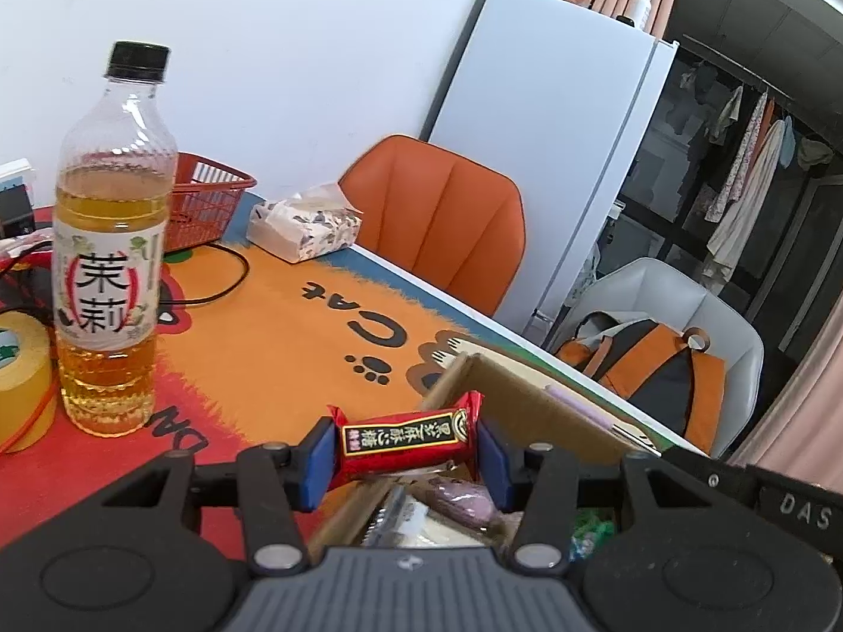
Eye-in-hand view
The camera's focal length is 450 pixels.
In pixel coordinates with the origin at the top-left and y increasing downward, which has the larger y value: the tea bottle at 109,258 or the red-wrapped snack bar at 407,440?

The red-wrapped snack bar

Suppose the image were accidentally flipped horizontally. Would the tea bottle at 109,258 then show up to the right or left of the tissue pack at 306,223?

Right

If someone who confuses left with right were asked to point at the object on the right here, which would they point at, the red-wrapped snack bar at 407,440 or the tea bottle at 109,258?

The tea bottle

Scanning upward from the bottom edge of the image, which of the red-wrapped snack bar at 407,440 or the tissue pack at 306,223 do you hit last?

The tissue pack

